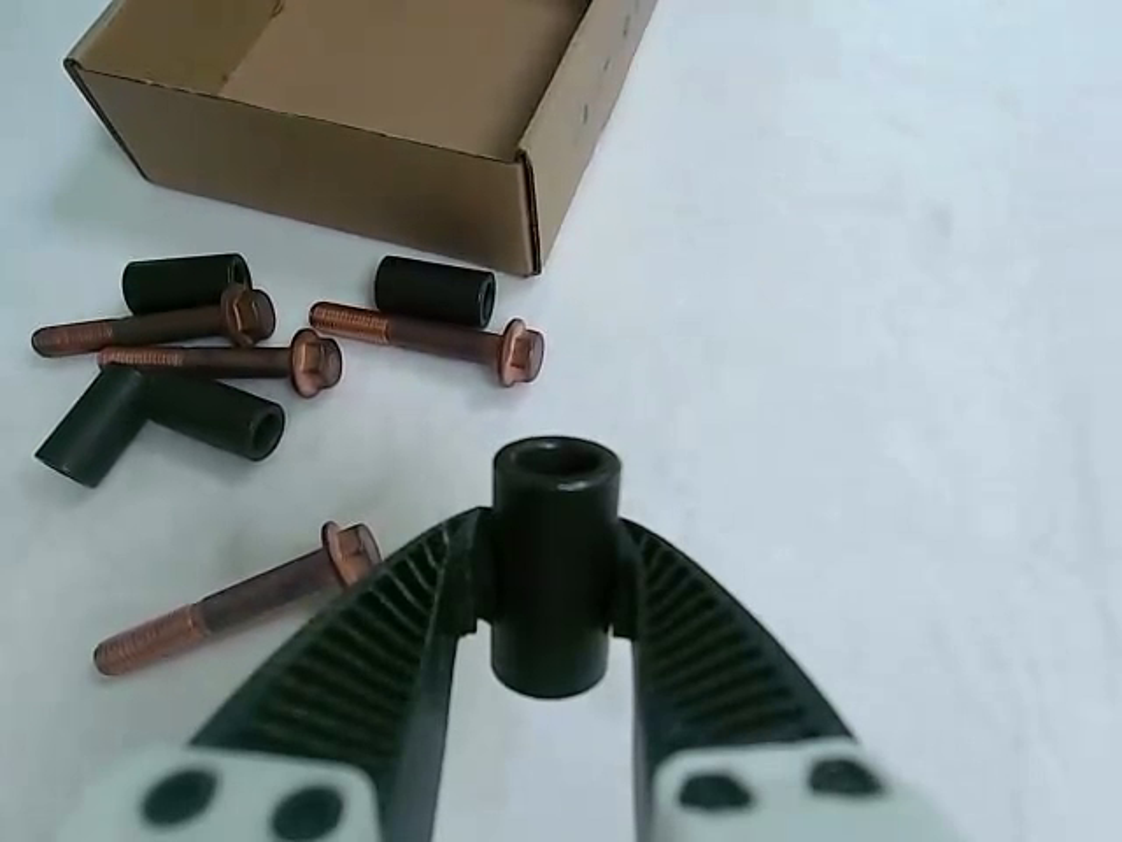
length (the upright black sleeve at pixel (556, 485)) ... 2 inches.
